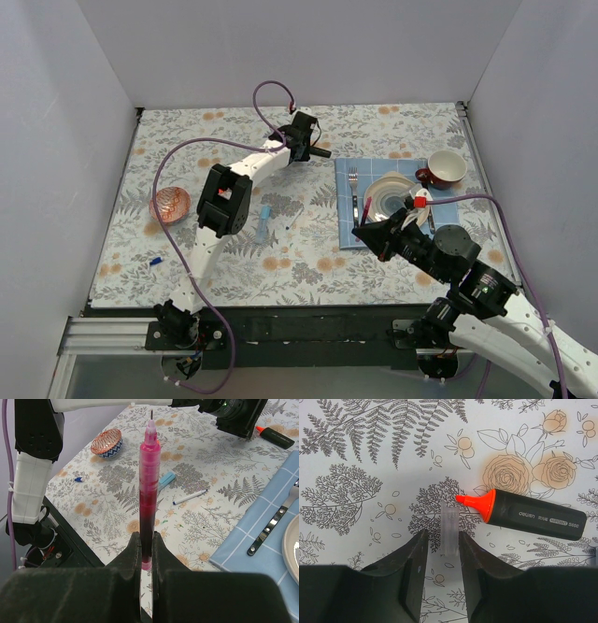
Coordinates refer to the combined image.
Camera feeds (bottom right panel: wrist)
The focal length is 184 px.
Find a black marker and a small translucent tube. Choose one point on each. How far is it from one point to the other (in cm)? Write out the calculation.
Black marker: at (537, 518), depth ≈ 13.5 cm
Small translucent tube: at (450, 525), depth ≈ 14.7 cm
Offset in the image plane ≈ 6.5 cm
Depth offset = 14.7 - 13.5 = 1.2 cm
Straight-line distance = √(offset in the image plane² + depth offset²) = √(6.5² + 1.2²) = 6.6 cm
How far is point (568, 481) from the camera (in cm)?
14.6
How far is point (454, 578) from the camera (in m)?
0.156
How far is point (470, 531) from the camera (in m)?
0.152
